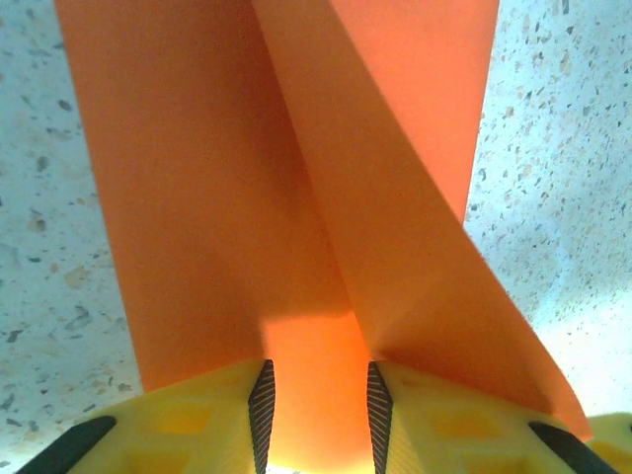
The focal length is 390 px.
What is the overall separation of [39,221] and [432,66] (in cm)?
8.7

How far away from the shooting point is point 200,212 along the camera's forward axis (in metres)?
0.075

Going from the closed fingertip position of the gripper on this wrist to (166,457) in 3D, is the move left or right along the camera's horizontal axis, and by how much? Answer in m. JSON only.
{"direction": "left", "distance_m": 0.023}

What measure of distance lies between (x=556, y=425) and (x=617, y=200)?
154mm

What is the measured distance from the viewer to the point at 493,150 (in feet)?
0.379

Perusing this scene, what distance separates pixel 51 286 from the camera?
6.8 cm

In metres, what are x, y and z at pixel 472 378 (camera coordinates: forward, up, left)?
(0.077, -0.029, -0.032)

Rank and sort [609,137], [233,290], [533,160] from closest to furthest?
[233,290]
[533,160]
[609,137]

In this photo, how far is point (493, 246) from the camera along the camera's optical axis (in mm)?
134

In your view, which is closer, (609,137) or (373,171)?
(373,171)

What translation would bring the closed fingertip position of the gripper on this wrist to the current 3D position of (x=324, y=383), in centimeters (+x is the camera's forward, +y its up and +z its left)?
(1.5, -0.7, -0.1)

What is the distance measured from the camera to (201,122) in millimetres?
70

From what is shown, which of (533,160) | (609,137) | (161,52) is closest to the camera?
(161,52)

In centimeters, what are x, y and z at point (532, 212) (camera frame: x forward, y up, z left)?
(13.9, 0.9, -7.9)

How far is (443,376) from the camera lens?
0.083 metres

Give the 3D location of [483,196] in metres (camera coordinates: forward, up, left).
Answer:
(0.121, 0.013, -0.053)

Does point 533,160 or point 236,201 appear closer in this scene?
point 236,201

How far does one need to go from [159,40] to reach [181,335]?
0.057 m

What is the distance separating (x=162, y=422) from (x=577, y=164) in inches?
6.22

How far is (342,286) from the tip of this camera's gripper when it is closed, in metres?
0.023

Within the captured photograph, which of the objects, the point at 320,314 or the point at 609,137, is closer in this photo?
the point at 320,314

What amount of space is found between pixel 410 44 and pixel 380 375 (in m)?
0.072

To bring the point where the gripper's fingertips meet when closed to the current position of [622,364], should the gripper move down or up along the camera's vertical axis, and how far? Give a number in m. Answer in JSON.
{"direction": "down", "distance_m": 0.057}

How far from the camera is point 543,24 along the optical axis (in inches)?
4.21

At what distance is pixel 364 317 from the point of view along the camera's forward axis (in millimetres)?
96

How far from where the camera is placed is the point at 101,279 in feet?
0.234

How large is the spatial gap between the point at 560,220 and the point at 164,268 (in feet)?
0.488
